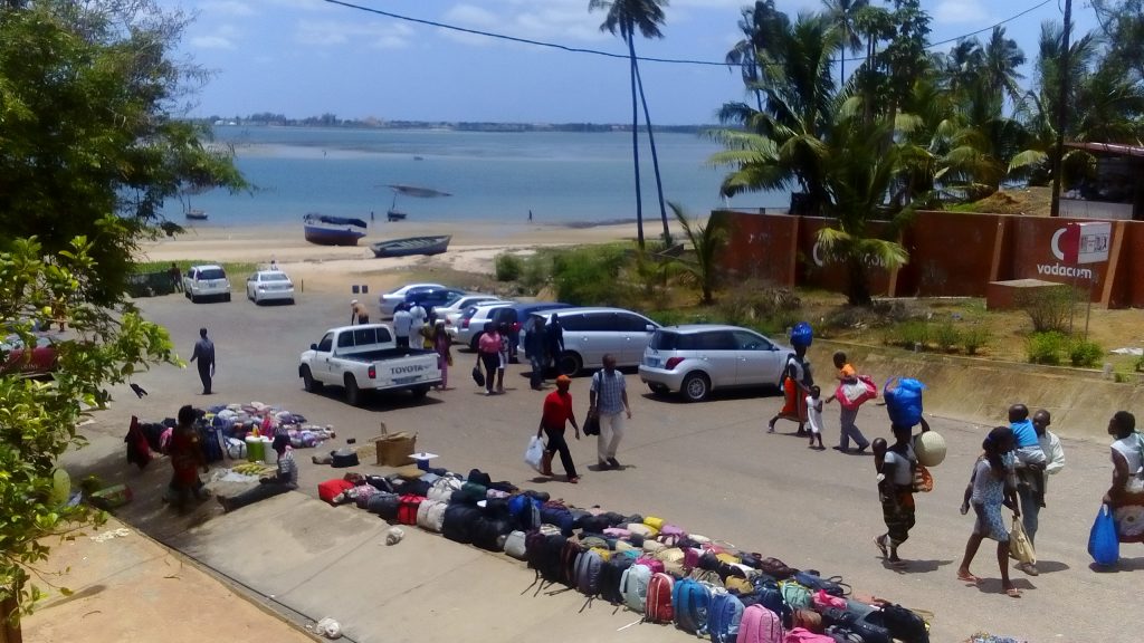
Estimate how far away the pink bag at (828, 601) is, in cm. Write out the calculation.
Edge pixels: (811, 600), (845, 599)
Real size ≈ 27.4 cm
Apparent size = √((845 − 811)² + (600 − 599)²) = 34 px
Focal length ≈ 1080 px
Depth = focal length × real size ÷ apparent size = 1080 × 27.4 ÷ 34 = 870.4 cm
